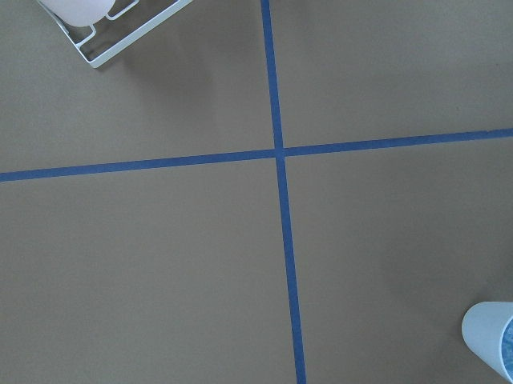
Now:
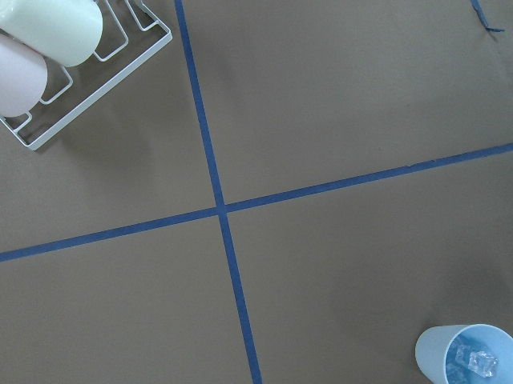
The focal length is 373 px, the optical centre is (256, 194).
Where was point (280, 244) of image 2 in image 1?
[337, 196]
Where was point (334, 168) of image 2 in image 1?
[405, 123]
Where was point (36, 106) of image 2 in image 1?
[101, 20]
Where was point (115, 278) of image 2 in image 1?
[165, 207]
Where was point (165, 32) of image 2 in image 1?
out of view
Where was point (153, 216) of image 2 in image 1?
[209, 150]
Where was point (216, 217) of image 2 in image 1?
[273, 159]
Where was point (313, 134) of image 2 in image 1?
[386, 84]
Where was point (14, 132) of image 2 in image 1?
[77, 46]
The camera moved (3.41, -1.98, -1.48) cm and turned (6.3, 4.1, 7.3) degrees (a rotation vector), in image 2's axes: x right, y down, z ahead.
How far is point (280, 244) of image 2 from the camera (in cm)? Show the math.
Same point in image 1: (337, 196)
Lens distortion: small
Without the rotation = (337, 196) rotated by (-6.3, -4.1, -7.3) degrees = (312, 228)
Parallax in x = 312 - 280 = 32 px
Pixels from centre = 312 - 256 = 56 px
Depth = (focal length × move right - pixels from centre × move ahead) / parallax = (373 × 3.41 - 56 × (-1.48)) / 32 = (1271.93 - (-82.88)) / 32 = 1354.81 / 32 = 42.3 cm
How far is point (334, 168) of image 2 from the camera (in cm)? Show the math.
Same point in image 1: (405, 123)
Lens distortion: small
Without the rotation = (405, 123) rotated by (-6.3, -4.1, -7.3) degrees = (366, 150)
Parallax in x = 366 - 334 = 32 px
Pixels from centre = 366 - 256 = 110 px
Depth = (focal length × move right - pixels from centre × move ahead) / parallax = (373 × 3.41 - 110 × (-1.48)) / 32 = (1271.93 - (-162.8)) / 32 = 1434.73 / 32 = 44.8 cm
